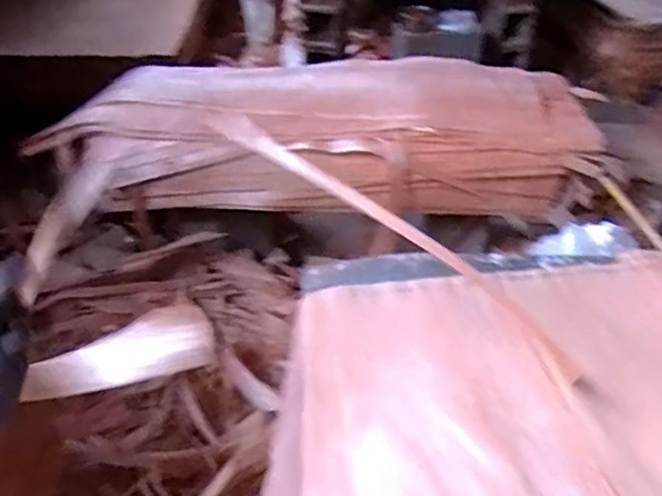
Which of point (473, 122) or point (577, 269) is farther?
point (473, 122)

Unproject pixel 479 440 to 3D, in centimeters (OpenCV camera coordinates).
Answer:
(18.1, 23.4, 70.1)

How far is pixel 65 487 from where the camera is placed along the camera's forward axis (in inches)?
52.57

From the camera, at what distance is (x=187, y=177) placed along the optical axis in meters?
1.691

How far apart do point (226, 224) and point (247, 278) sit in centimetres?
29.3

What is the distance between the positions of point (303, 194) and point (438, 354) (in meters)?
1.086

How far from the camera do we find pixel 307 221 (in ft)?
7.190

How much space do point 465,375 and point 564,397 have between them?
12.7cm

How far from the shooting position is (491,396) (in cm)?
75.0

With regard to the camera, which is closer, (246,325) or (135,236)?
(246,325)

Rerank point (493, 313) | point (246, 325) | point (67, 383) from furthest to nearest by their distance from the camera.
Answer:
point (246, 325), point (493, 313), point (67, 383)

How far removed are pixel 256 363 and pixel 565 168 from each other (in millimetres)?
1056

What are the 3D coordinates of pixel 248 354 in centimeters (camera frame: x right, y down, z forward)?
(-24.6, 31.6, 172.2)

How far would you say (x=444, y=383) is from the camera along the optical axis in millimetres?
760

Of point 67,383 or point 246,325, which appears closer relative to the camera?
point 67,383

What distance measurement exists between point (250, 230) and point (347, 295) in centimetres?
135.7

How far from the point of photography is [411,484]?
655 millimetres

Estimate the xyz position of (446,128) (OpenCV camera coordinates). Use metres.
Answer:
(0.340, -0.353, 1.703)

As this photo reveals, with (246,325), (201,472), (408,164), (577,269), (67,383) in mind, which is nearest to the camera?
(67,383)

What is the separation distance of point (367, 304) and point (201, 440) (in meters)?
0.905

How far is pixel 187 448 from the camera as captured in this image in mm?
1501

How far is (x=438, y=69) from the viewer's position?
190.7cm

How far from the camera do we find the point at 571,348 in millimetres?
808
